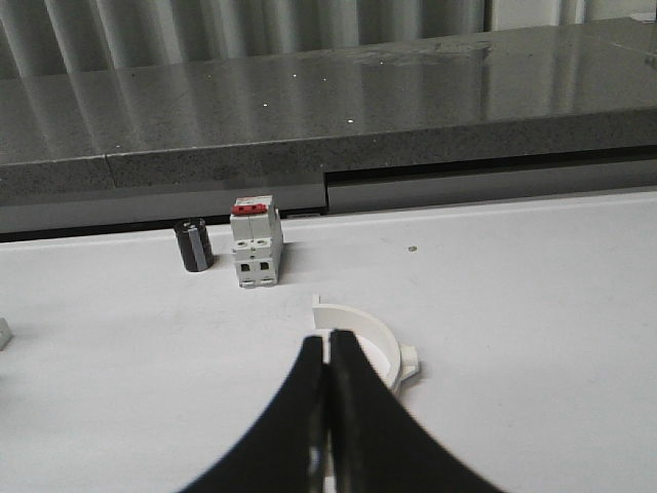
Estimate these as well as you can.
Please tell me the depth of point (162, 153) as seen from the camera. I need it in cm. Maybe 54.8 centimetres.
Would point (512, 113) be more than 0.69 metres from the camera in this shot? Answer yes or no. No
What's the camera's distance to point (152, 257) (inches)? Roughly 21.0 inches from the viewpoint.
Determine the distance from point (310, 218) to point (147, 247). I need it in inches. 7.2 inches
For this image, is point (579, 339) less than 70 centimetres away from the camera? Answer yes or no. Yes
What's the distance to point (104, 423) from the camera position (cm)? Somewhere near 34.2 centimetres.
